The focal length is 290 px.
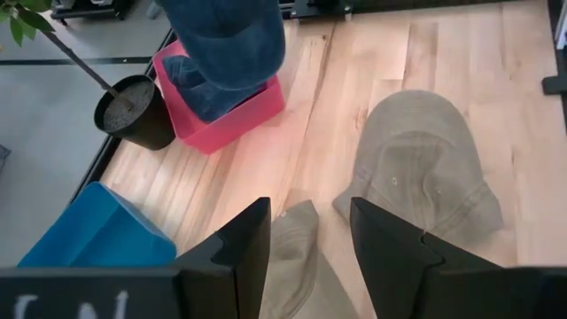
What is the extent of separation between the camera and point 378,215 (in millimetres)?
88

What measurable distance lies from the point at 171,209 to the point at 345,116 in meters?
0.322

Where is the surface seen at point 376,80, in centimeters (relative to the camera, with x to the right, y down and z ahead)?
(14.9, -13.6, 47.3)

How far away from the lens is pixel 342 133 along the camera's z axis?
0.445 meters

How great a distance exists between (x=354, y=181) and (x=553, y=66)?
324 millimetres

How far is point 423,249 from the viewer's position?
66 mm

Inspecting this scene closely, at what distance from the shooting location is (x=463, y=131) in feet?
1.232

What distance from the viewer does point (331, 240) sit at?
376 mm

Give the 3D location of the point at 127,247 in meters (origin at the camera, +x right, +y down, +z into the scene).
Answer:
(-0.257, 0.138, 0.462)

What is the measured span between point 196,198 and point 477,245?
39.6 centimetres

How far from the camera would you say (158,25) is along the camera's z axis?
8.218ft

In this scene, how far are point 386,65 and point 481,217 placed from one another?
0.952 feet

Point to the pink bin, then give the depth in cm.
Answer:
[225, 120], 45.1 cm

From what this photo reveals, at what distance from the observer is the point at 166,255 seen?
42.3cm

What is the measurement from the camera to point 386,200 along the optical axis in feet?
1.080

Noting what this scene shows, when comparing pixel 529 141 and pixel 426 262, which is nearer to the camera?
pixel 426 262

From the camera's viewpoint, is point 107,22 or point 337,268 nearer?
point 337,268

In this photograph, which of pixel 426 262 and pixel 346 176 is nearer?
pixel 426 262
